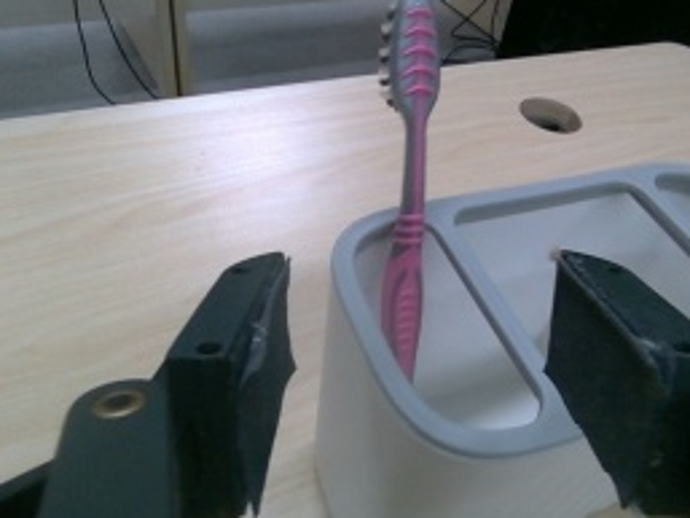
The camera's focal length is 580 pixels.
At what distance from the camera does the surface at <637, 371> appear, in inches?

Its depth is about 2.8 in.

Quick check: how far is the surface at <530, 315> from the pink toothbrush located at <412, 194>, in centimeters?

My estimate is 9.5 cm.

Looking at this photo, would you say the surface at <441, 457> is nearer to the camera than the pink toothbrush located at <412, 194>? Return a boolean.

true

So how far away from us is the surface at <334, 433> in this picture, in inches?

I'd estimate 7.2 in.

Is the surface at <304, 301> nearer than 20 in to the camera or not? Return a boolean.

true

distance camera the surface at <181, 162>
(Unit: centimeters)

It's about 35.3 cm away.

